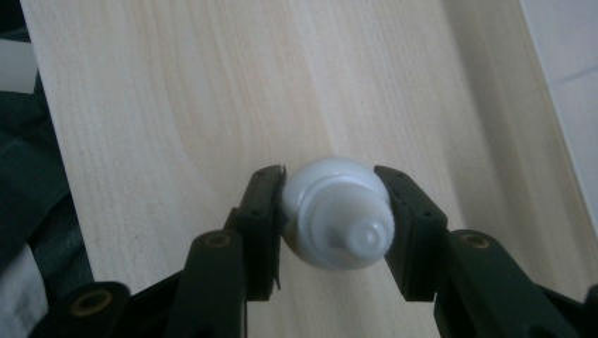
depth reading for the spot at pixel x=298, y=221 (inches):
3
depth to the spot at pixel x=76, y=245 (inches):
7
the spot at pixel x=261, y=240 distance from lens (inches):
3
